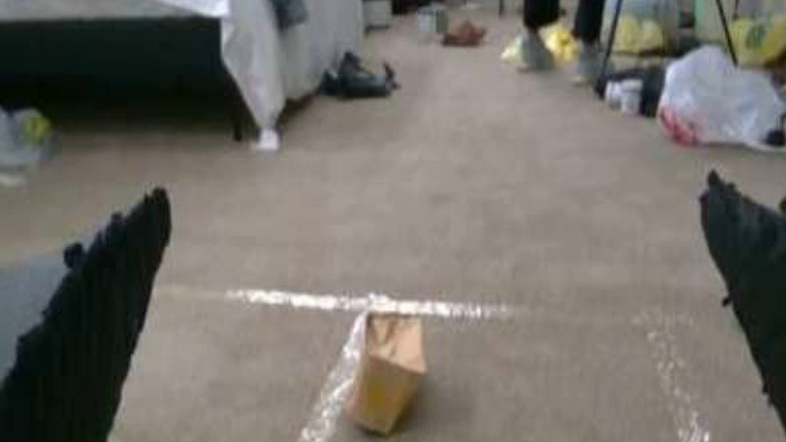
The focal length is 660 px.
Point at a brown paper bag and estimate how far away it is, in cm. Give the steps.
Position in the image: (387, 372)
Edges: (357, 369), (424, 379)
Size in pixels = sqrt((424 - 357)**2 + (379 - 369)**2) = 68 px
Real size ~ 9.3 cm
Distance = focal length * real size / size in pixels = 660 * 9.3 / 68 = 90.3 cm
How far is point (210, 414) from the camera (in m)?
0.972
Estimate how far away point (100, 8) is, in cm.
229.4
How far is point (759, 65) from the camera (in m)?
3.129
